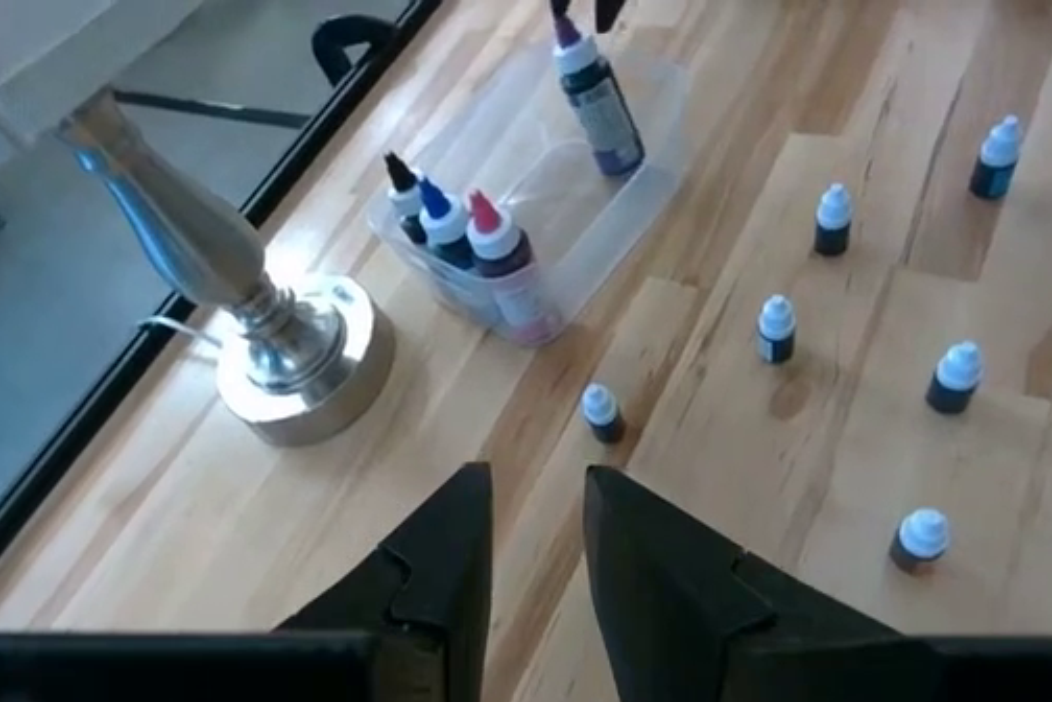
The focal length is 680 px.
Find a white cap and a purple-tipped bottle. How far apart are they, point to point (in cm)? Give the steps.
White cap: at (923, 531), depth ≈ 28.8 cm
Purple-tipped bottle: at (589, 84), depth ≈ 43.3 cm
Gap in the image plane ≈ 28.3 cm
Depth gap = 43.3 - 28.8 = 14.5 cm
Total distance = √(gap in the image plane² + depth gap²) = √(28.3² + 14.5²) = 31.8 cm
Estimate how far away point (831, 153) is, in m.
0.46
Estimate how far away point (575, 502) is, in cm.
38.8
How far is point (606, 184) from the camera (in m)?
0.51
